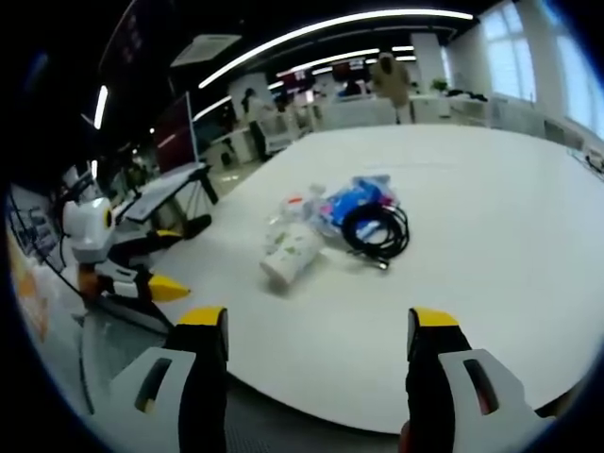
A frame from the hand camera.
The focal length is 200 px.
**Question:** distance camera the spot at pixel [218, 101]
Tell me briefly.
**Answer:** The spot at pixel [218, 101] is at a depth of 4028 millimetres.

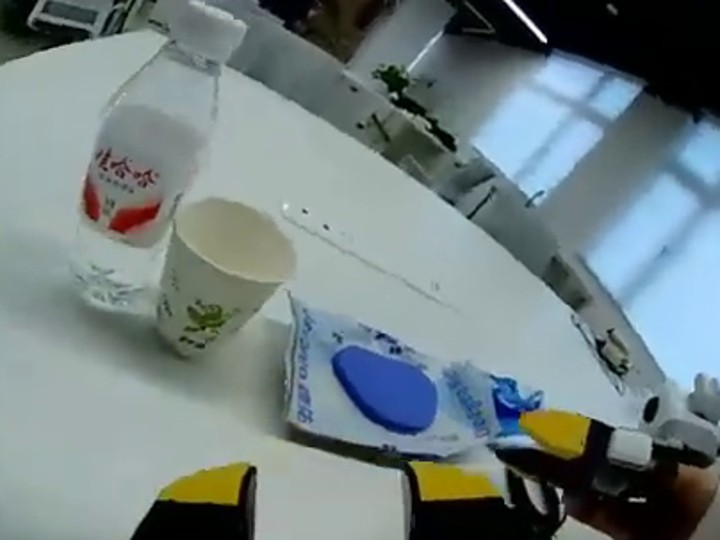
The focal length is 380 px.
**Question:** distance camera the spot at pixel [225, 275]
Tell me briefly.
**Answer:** The spot at pixel [225, 275] is at a depth of 171 millimetres.

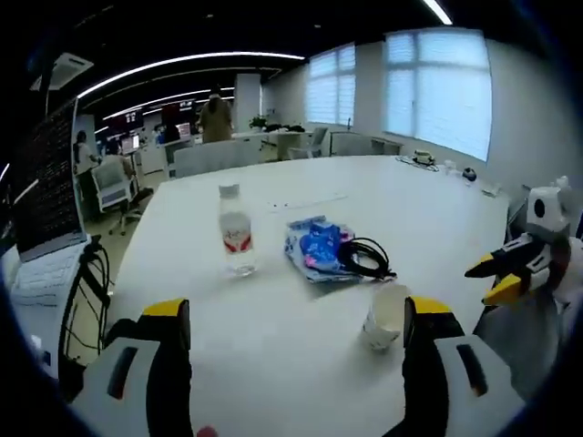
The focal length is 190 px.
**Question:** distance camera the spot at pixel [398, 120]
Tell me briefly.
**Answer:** The spot at pixel [398, 120] is at a depth of 2286 millimetres.

